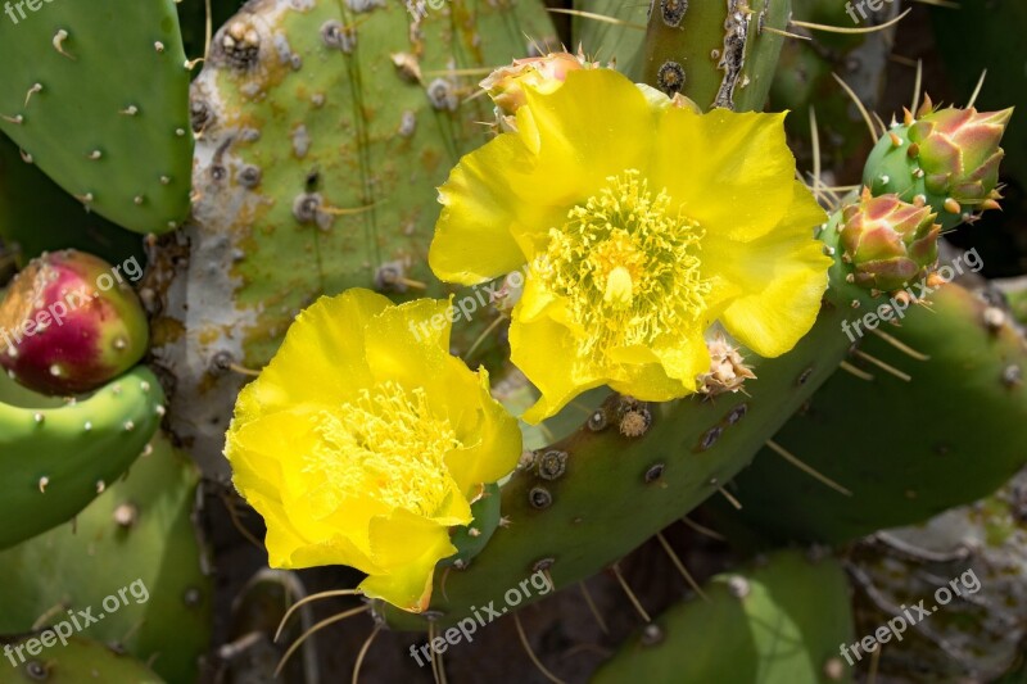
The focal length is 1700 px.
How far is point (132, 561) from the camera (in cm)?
46.7
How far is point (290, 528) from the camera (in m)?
0.328
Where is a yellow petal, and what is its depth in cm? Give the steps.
Pixel: (774, 279)
Edges: (754, 350), (802, 186)
Apparent size = √((802 - 754)² + (350 - 186)²) = 171 px
True size ≈ 3.3 cm
Distance from the camera = focal length · true size / apparent size = 1700 · 3.3 / 171 = 32.8 cm
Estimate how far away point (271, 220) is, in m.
0.436
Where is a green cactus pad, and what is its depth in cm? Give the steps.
Pixel: (637, 472)
Edges: (394, 626), (868, 303)
Apparent size = √((868 - 394)² + (626 - 303)²) = 574 px
True size ≈ 12.8 cm
Distance from the camera = focal length · true size / apparent size = 1700 · 12.8 / 574 = 37.9 cm
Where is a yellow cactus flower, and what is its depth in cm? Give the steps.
Pixel: (633, 235)
Edges: (444, 212), (829, 262)
Apparent size = √((829 - 444)² + (262 - 212)²) = 388 px
True size ≈ 7.5 cm
Distance from the camera = focal length · true size / apparent size = 1700 · 7.5 / 388 = 32.9 cm
